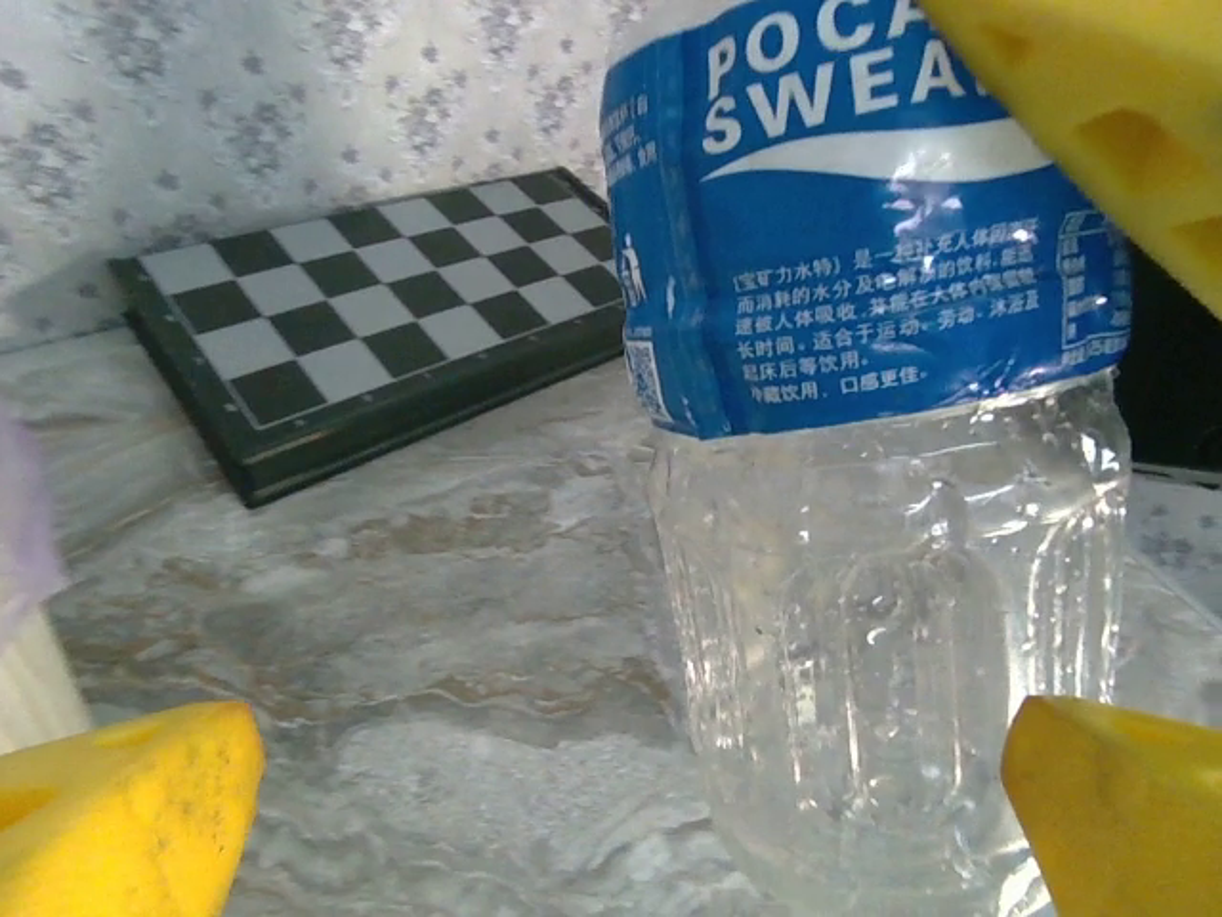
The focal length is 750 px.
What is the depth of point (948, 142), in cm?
7.5
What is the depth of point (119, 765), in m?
0.07
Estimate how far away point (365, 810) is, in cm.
32.8
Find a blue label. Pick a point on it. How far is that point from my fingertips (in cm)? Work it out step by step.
Where the fingertips would meet: at (630, 741), depth ≈ 9.3 cm
Blue label: at (850, 247), depth ≈ 7.8 cm
Ahead = object depth - fingertip depth = 7.8 - 9.3 = -1.5 cm
Right of the fingertips ≈ 2.3 cm
Down from the fingertips ≈ -5.7 cm
Total distance = sqrt(ahead^2 + right^2 + down^2) = sqrt((-1.5)^2 + 2.3^2 + (-5.7)^2) = 6.3 cm
